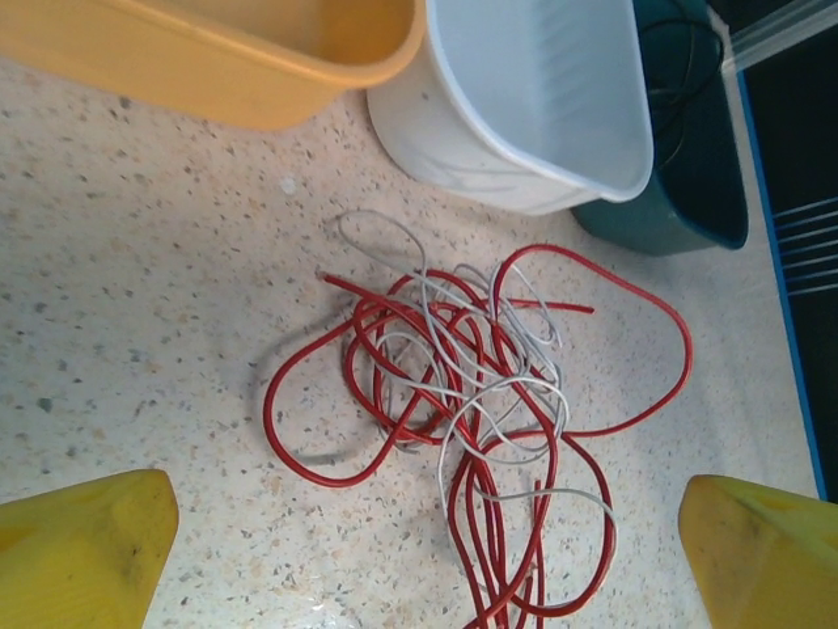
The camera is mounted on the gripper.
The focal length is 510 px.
- Is the separation between the white bin at (x=516, y=112) and the tool tip below 400 millimetres?
- yes
- The orange bin at (x=259, y=64), relative to the gripper: left side or right side?
- left
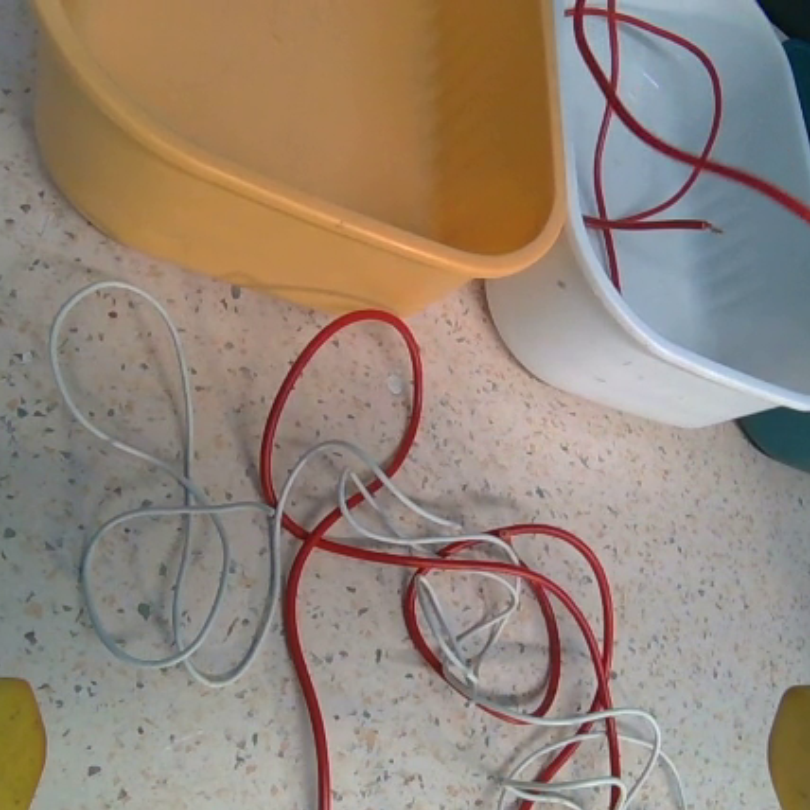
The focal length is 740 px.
- Is the separation between the white bin at (x=723, y=330) and the tool tip below 240 millimetres?
- no
- The orange bin at (x=337, y=156), relative to the gripper: left side or right side?
- left
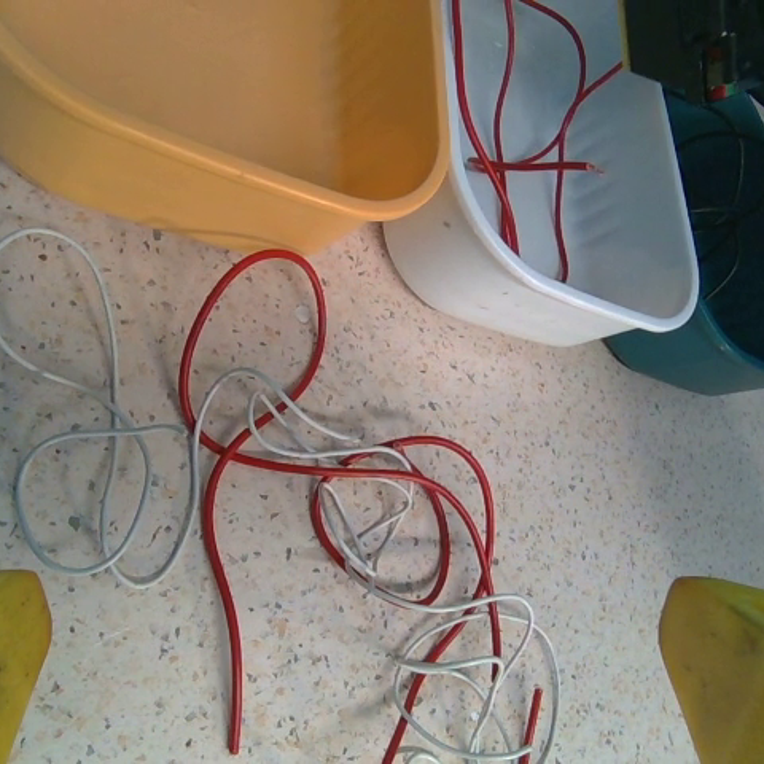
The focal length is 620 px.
- Is the separation between the white bin at (x=632, y=258) and the tool tip below 500 millimetres?
- yes
- The orange bin at (x=245, y=126), relative to the gripper: left side or right side?
- left
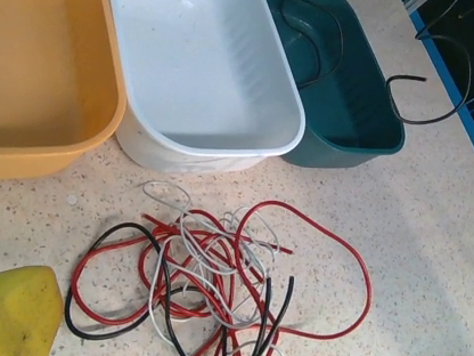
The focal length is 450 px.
- Is the separation between the white tray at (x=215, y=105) and the tool tip below 200 millimetres?
- no
- The orange bin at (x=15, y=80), relative to the gripper: left side or right side?
- left
